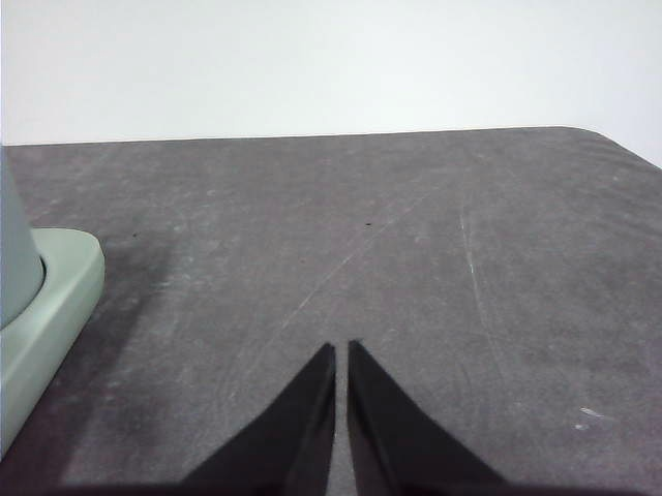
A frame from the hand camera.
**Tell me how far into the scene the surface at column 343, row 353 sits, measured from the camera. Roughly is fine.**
31 cm

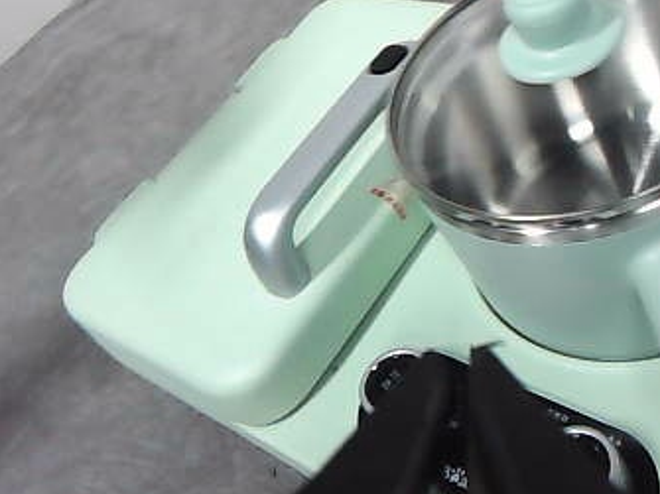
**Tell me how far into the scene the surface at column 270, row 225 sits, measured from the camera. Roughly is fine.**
39 cm

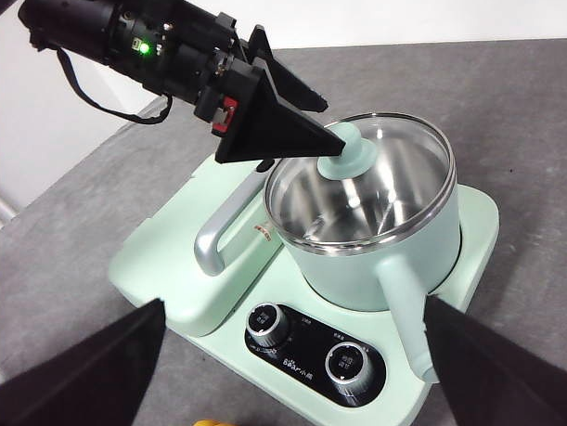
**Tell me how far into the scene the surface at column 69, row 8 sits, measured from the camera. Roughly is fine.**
25 cm

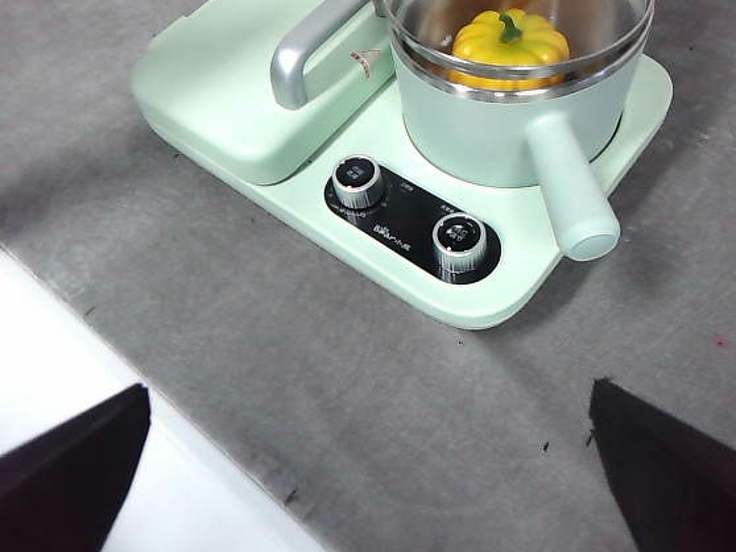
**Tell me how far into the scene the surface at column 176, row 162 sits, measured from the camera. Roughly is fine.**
53 cm

